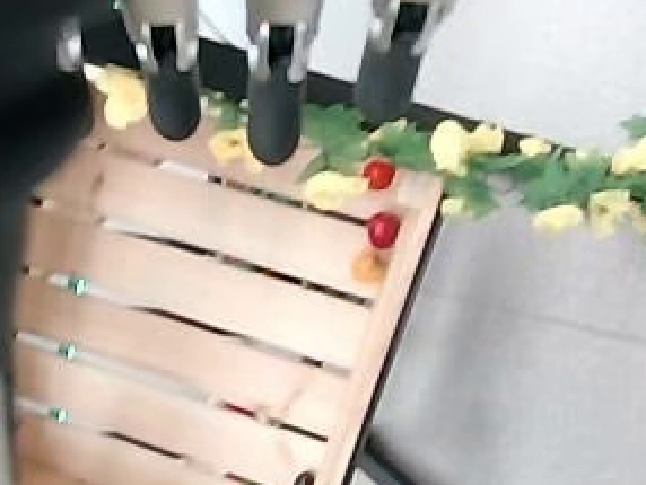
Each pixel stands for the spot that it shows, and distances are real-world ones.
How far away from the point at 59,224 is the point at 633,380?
0.573 meters

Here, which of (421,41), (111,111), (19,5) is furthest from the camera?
(111,111)

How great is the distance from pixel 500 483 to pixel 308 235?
0.394 m

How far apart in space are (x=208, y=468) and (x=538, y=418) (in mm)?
377

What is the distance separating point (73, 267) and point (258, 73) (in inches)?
20.26

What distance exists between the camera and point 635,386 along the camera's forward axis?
0.755m

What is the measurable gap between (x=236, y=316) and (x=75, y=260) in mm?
159

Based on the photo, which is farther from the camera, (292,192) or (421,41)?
(292,192)

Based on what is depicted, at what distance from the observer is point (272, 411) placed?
2.098ft

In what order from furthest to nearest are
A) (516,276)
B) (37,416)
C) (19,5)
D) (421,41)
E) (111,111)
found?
(516,276)
(37,416)
(111,111)
(421,41)
(19,5)

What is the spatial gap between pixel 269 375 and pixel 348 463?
0.382 ft

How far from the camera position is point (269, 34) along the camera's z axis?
0.157 meters

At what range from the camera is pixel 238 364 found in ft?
2.094

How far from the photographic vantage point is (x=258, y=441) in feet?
2.093

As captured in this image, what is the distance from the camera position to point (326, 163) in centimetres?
46.8

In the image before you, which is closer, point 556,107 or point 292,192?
point 292,192

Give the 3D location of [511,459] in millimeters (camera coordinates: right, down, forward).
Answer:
(203, 241, 828)

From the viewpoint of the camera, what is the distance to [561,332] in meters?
0.822

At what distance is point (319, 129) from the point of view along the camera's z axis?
0.477 meters

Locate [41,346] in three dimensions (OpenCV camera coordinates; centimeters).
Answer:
(-26.2, 9.7, 63.0)

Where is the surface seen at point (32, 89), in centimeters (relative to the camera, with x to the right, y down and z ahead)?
(-2.4, -1.3, 5.6)

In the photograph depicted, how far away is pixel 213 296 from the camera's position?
2.092 ft
